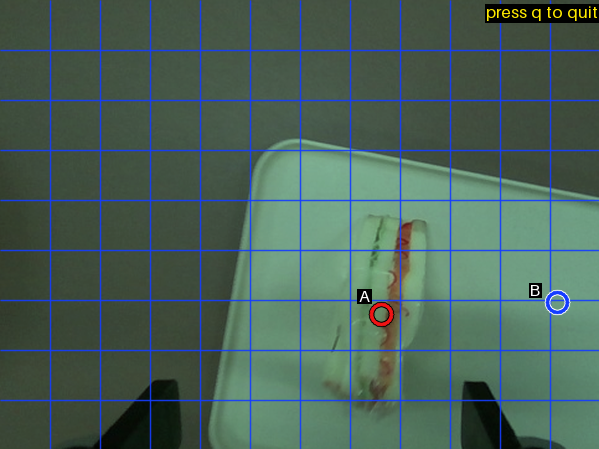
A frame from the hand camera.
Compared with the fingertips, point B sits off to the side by 17cm right.
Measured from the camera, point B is 38cm away.
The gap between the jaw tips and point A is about 15cm.
